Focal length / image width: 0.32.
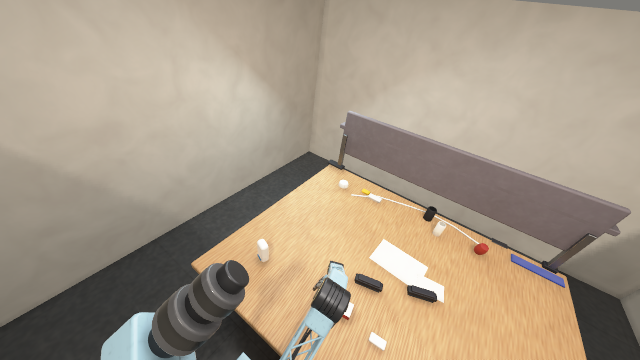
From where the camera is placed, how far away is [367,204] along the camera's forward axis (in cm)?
233.3

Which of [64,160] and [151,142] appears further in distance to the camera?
[151,142]

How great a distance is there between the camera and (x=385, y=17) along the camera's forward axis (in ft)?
9.196

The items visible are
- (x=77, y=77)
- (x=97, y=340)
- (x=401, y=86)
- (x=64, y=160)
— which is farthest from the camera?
(x=401, y=86)

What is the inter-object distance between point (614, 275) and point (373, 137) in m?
3.264

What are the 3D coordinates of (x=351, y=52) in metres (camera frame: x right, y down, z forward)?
(0.453, -1.834, 3.230)

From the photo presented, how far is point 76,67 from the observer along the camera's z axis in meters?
1.528

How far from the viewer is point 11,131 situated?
1.422 meters

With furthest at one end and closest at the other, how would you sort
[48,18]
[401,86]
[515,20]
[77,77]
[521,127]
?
1. [401,86]
2. [521,127]
3. [515,20]
4. [77,77]
5. [48,18]

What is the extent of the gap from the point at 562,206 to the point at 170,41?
3.405m

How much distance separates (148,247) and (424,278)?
280.6cm

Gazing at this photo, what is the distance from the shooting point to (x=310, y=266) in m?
1.696

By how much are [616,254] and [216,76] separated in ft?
15.776

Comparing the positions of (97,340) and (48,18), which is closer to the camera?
(48,18)

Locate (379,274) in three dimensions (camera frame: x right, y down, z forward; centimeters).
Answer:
(45.3, 72.0, 171.1)

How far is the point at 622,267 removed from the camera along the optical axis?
2538 millimetres

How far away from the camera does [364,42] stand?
120.91 inches

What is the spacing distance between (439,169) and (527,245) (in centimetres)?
210.5

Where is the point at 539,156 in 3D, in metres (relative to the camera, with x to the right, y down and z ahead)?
(2.476, -0.265, 2.533)

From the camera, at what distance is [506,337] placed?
146.0cm

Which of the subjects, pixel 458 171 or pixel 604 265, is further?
pixel 604 265

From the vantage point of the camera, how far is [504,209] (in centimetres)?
195.4

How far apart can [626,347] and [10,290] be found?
555.8 cm
